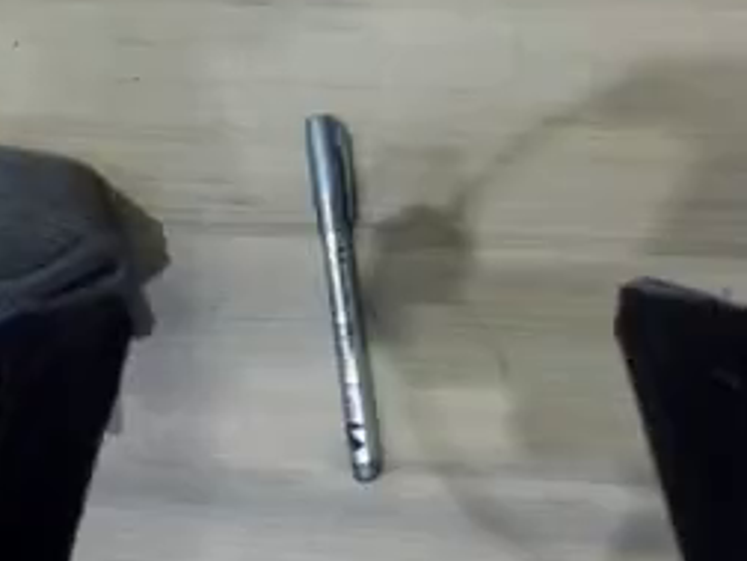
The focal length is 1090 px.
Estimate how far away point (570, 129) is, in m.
0.406
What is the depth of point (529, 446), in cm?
41.5
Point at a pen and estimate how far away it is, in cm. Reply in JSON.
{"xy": [330, 143], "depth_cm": 41.2}
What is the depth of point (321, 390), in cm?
42.8
